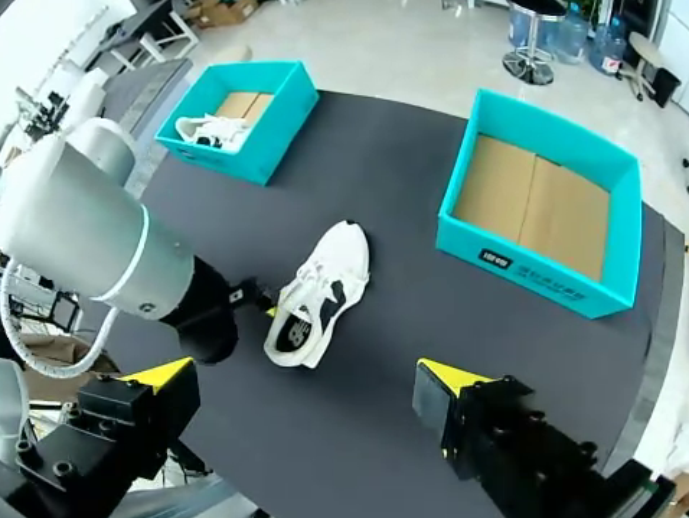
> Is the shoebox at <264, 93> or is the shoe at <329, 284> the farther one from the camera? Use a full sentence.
Between the shoebox at <264, 93> and the shoe at <329, 284>, the object deeper in the scene is the shoebox.
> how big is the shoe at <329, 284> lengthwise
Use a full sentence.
The real-world length of the shoe at <329, 284> comes to approximately 279mm.
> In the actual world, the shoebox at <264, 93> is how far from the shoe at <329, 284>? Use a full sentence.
The straight-line distance between the shoebox at <264, 93> and the shoe at <329, 284> is 663mm.
